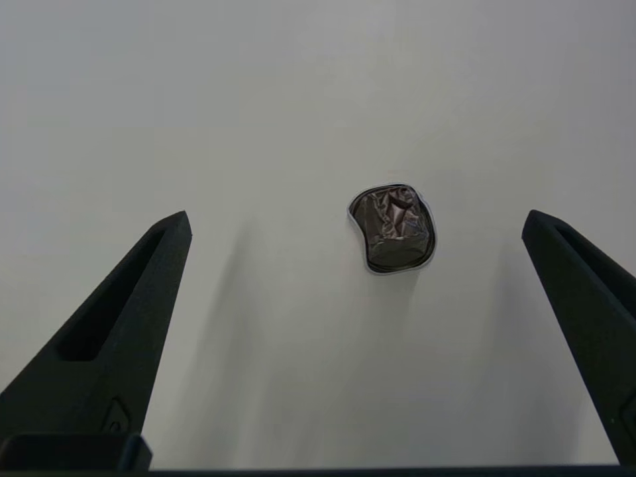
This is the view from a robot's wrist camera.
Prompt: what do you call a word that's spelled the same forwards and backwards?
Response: it's called a palindrome, like "level".

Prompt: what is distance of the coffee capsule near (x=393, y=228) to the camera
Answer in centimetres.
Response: Somewhere near 14.1 cm.

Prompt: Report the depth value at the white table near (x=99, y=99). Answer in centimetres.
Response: The white table near (x=99, y=99) sits about 18.6 cm away.

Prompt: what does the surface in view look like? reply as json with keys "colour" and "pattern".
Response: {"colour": "pale grey-white", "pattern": "plain"}

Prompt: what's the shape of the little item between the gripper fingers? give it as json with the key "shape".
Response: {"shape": "roughly round, but dented and crumpled"}

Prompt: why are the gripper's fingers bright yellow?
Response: they aren't yellow, the gripper's fingers are dark, close to black.

